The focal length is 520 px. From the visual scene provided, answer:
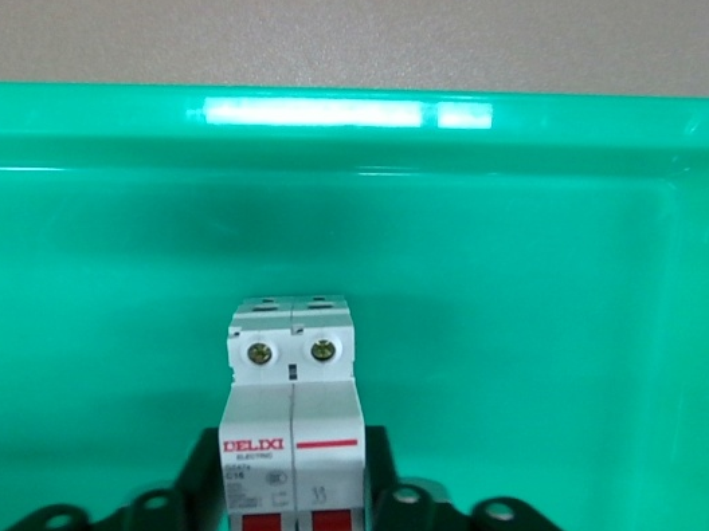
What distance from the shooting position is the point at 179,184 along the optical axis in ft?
0.571

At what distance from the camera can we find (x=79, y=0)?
161 mm

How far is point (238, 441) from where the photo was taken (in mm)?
128

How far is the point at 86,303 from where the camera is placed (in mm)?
180

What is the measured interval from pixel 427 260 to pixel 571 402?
0.267 feet

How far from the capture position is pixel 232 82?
171 millimetres

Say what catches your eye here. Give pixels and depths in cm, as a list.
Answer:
- circuit breaker (292,440): 13.0 cm

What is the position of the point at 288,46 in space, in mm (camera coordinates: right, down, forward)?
(-22, -72, 170)

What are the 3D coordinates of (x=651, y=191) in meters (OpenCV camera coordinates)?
(0.104, -0.026, 0.187)

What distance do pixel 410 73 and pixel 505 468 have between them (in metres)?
0.154

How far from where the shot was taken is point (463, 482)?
20.8 centimetres

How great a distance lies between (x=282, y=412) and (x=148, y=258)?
0.261 ft

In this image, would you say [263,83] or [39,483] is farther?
[39,483]

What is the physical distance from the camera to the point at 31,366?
183mm

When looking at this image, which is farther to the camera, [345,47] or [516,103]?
[345,47]

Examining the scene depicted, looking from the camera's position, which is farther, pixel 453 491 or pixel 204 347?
pixel 453 491

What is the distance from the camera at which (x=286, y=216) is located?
180 mm

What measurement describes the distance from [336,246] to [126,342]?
0.084 m
